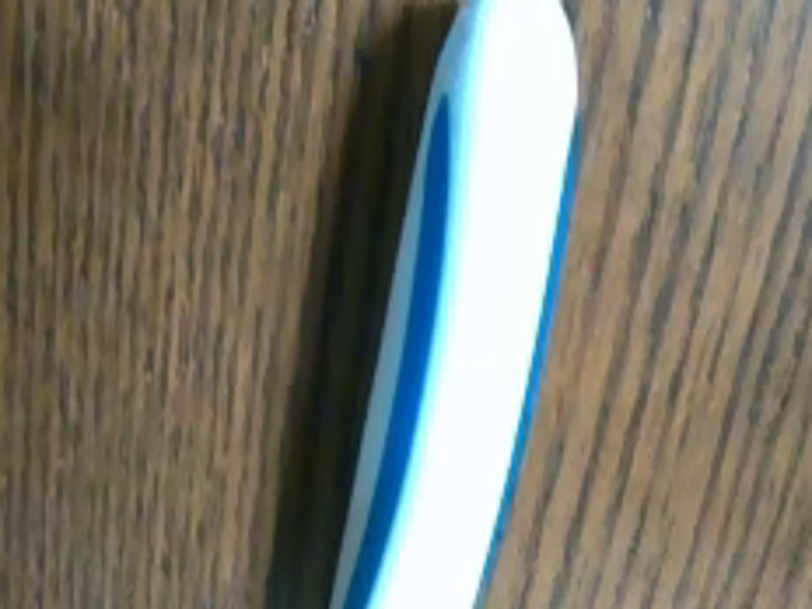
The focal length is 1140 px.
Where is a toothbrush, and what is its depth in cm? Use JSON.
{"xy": [495, 155], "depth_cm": 6.5}
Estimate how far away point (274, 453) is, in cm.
8.3
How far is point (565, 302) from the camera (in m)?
0.079
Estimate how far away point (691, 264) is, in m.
0.078
